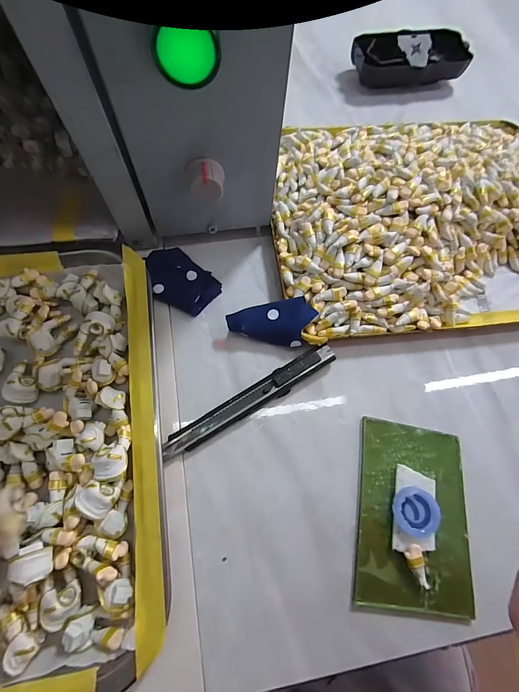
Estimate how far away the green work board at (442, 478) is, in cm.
20.4
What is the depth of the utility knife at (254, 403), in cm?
22.3
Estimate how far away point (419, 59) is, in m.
0.32
